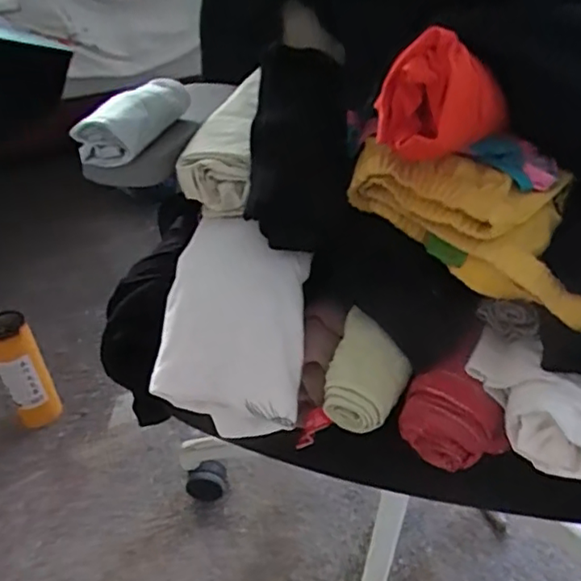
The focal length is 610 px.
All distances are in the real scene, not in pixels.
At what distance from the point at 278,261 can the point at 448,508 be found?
2.029 feet

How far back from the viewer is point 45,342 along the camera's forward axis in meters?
1.299

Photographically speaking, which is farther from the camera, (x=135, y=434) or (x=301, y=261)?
(x=135, y=434)

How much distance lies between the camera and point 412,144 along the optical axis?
0.459m

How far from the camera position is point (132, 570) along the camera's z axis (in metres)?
0.901

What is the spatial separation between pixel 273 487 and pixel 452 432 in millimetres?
608

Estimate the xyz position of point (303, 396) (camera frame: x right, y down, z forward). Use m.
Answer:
(0.011, 0.092, 0.530)

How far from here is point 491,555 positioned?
90.1cm

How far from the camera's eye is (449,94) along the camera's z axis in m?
0.427

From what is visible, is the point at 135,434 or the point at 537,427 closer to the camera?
the point at 537,427

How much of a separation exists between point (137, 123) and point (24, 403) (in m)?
0.686

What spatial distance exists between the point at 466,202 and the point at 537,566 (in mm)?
651

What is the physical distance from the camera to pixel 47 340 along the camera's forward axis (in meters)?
1.305

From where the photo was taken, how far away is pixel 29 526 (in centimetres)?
97.1

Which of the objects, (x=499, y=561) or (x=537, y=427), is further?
(x=499, y=561)

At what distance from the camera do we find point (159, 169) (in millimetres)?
587

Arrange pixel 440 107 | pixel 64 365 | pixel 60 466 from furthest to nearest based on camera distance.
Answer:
pixel 64 365
pixel 60 466
pixel 440 107

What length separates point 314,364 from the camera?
50.6 cm

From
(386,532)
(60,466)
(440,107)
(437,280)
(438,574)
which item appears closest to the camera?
(440,107)

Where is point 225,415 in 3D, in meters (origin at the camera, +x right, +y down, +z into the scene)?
(-0.054, 0.104, 0.509)

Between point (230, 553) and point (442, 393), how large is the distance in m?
0.568

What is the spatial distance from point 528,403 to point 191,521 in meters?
0.665

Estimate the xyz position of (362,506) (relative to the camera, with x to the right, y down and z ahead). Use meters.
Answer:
(0.114, 0.340, 0.969)
